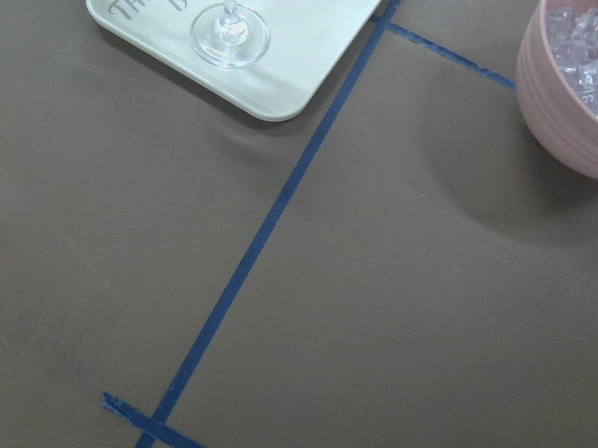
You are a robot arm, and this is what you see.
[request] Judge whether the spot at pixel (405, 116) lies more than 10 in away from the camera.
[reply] Yes.
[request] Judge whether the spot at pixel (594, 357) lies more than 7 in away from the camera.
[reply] Yes.
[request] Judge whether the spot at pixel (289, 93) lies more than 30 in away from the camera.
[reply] No.
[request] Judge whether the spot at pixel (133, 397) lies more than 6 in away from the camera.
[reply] Yes.
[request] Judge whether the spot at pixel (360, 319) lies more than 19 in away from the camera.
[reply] No.
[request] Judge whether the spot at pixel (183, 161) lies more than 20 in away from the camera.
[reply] No.
